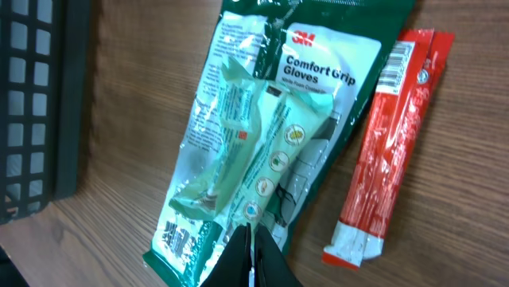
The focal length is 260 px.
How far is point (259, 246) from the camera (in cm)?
7.5
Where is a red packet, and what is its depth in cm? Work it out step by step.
Location: (410, 74)
Edges: (345, 267), (426, 30)
Size in pixels = √((426 − 345)² + (267 − 30)²) = 250 px
Physical size ≈ 14.9 cm
Depth = focal length × physical size ÷ size in pixels = 260 × 14.9 ÷ 250 = 15.5 cm
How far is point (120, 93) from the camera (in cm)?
31.0
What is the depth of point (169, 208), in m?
0.246
